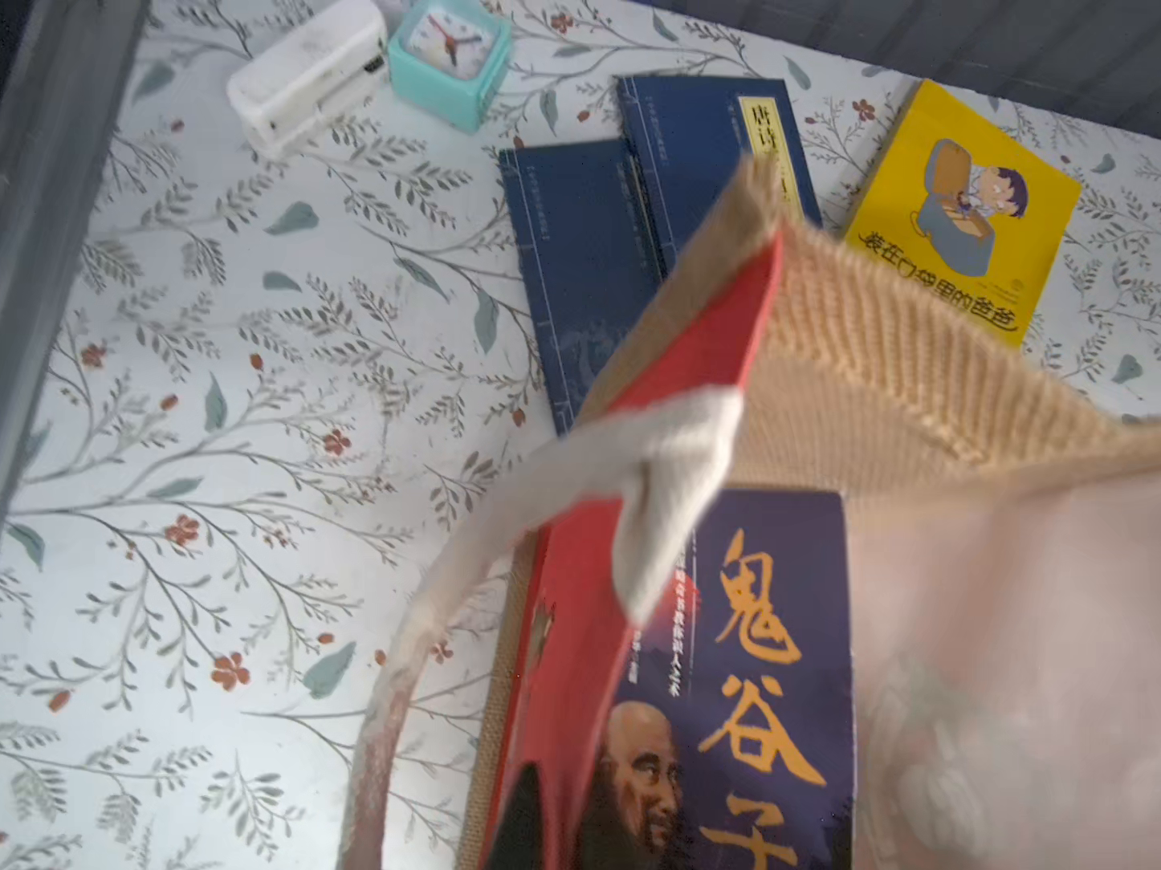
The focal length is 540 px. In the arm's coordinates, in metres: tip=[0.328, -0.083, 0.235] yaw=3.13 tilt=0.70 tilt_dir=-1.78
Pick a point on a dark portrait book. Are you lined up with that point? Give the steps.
Dark portrait book: at (698, 122)
Going straight down, the gripper lands at: (556, 786)
Offset right in the picture ≈ 0.128 m
Offset up in the picture ≈ 0.330 m
Picture right, in the arm's axes = (cos(yaw), sin(yaw)) = (cos(3.13), sin(3.13)) = (-1.000, 0.012)
Picture up, in the arm's axes = (-sin(yaw), cos(yaw)) = (-0.012, -1.000)
Move = offset right · picture right + offset up · picture up = 0.128 · (-1.000, 0.012) + 0.330 · (-0.012, -1.000) = (-0.132, -0.328) m
Goal = tip + move = (0.328, -0.083) + (-0.132, -0.328) = (0.196, -0.411) m
Length of the move = √((-0.132)² + (-0.328)²) = 0.354 m
Lined up (within 0.02 m)? 0.354 ≥ 0.02, so no
